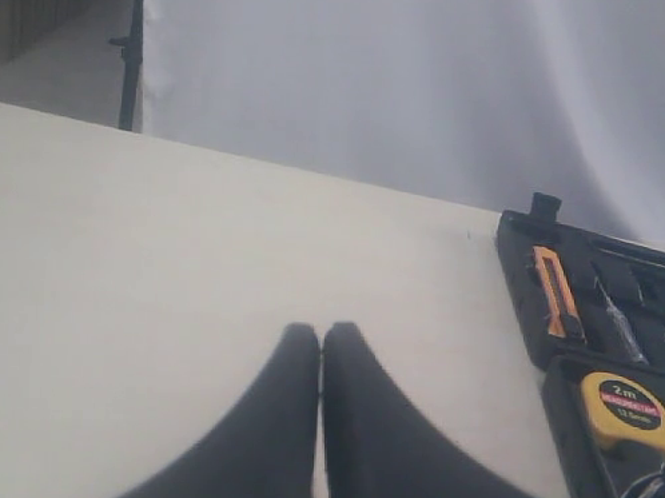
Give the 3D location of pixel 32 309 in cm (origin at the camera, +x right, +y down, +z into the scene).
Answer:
(-19.1, 3.8, 42.2)

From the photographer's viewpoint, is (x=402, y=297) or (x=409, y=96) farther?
(x=409, y=96)

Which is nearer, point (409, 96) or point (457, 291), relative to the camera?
point (457, 291)

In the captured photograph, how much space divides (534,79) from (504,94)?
5.3 centimetres

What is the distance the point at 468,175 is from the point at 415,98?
0.164 m

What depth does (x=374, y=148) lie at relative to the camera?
1.105 m

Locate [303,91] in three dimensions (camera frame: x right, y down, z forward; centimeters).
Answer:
(-4.7, -25.9, 106.7)

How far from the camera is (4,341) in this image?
1.284 feet

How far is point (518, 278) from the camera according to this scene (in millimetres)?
621

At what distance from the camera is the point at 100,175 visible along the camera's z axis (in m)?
0.588

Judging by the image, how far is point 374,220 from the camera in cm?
67.1

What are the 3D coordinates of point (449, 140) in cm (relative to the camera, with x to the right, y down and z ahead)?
(19.9, -18.4, 111.0)

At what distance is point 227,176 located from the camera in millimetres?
650

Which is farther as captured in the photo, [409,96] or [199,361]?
[409,96]

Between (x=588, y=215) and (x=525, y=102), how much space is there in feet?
0.745

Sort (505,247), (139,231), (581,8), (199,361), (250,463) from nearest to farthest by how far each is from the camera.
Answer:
(250,463) → (199,361) → (139,231) → (505,247) → (581,8)

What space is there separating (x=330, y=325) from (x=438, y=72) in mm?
759

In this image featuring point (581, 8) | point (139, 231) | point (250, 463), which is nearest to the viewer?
point (250, 463)

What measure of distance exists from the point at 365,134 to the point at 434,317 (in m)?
0.594

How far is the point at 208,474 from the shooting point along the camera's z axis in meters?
0.070

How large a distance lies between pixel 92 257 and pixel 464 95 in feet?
2.518

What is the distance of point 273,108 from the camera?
3.504 feet

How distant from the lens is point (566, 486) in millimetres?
420
